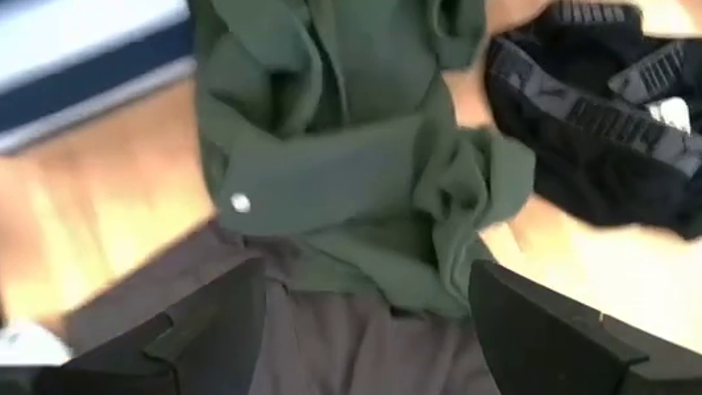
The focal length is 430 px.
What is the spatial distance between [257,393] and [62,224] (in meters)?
0.225

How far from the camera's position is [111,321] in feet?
1.133

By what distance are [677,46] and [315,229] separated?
36.4cm

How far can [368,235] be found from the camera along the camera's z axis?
1.090 feet

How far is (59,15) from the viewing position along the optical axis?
0.807 ft

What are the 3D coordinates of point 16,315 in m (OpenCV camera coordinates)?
(-0.284, 0.100, 0.344)

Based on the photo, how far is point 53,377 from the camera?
3.3cm

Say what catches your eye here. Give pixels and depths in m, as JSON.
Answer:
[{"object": "dark green garment", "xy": [348, 153], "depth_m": 0.298}, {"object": "black garment", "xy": [610, 113], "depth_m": 0.375}]

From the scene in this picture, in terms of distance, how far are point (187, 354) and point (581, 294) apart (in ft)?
1.306

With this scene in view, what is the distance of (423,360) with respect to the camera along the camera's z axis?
1.133 ft

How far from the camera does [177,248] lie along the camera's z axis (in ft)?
1.186

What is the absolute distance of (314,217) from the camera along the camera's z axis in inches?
12.41

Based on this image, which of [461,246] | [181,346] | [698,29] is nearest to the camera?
[181,346]

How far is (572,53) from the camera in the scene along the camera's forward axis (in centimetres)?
39.3

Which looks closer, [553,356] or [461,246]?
[553,356]

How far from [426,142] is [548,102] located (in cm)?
14.9

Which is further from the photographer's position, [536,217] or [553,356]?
[536,217]

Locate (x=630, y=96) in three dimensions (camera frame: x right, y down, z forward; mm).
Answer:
(242, -87, 380)
